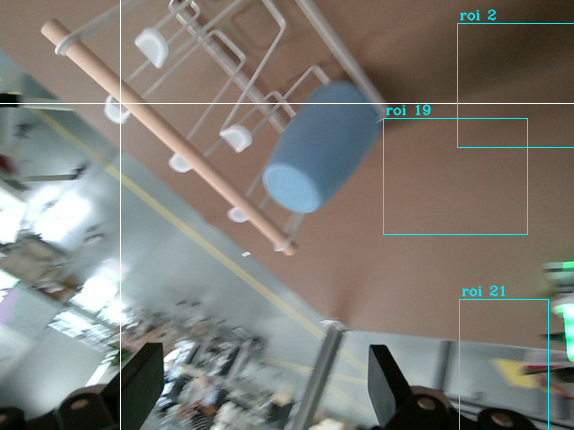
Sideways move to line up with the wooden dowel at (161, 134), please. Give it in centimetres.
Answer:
left by 8.9 cm
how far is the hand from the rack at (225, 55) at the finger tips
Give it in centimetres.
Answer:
approximately 34.4 cm
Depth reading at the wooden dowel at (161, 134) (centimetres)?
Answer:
approximately 26.7 cm
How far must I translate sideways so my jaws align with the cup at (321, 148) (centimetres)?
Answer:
right by 3.5 cm
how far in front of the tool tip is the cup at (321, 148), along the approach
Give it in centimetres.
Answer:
approximately 12.4 cm
